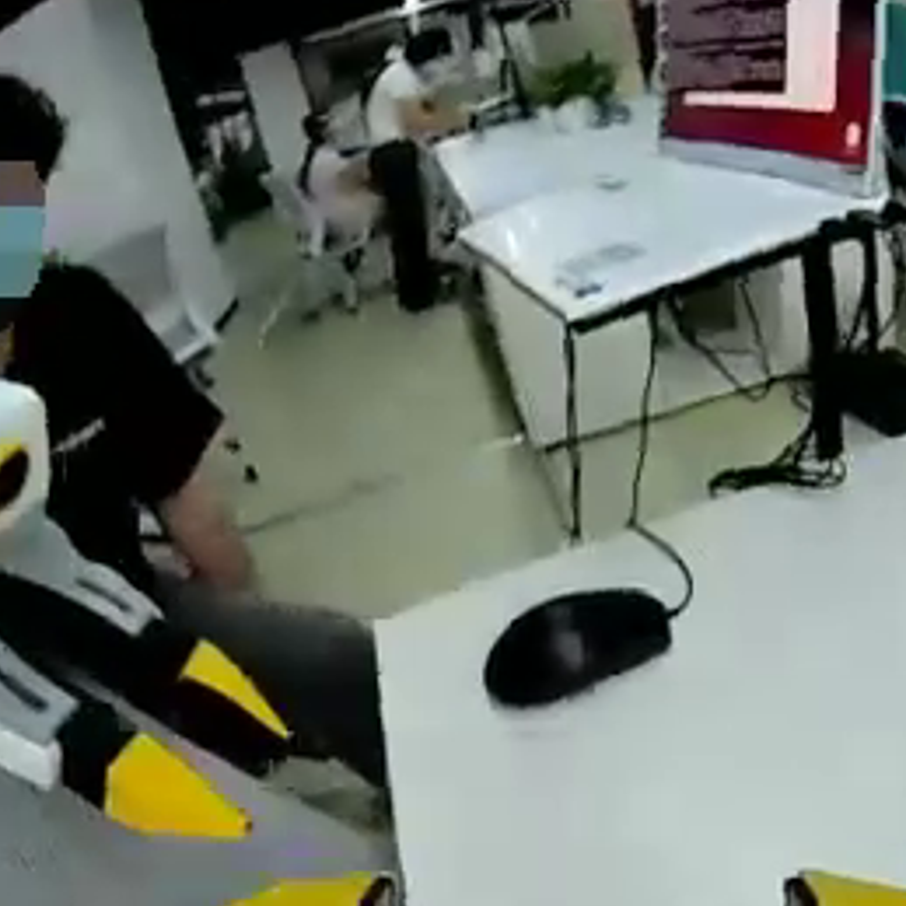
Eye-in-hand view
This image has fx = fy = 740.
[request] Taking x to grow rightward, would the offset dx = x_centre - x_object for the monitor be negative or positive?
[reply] negative
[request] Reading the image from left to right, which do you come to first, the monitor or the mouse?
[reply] the mouse
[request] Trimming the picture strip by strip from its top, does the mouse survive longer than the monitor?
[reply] yes
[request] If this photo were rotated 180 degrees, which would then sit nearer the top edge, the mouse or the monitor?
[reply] the mouse
